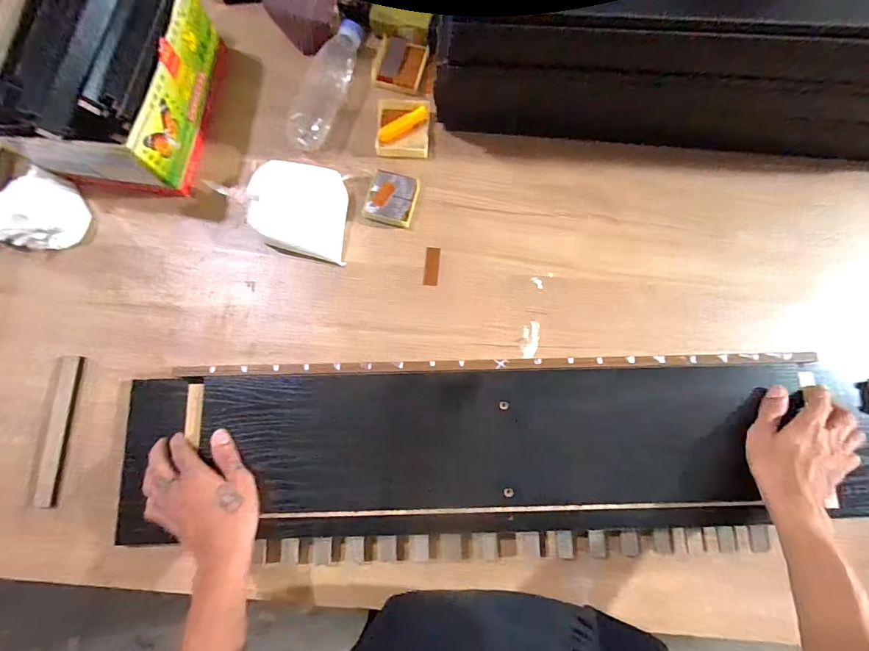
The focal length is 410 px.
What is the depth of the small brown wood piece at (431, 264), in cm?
54.5
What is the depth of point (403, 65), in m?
0.585
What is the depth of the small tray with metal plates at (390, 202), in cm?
54.9
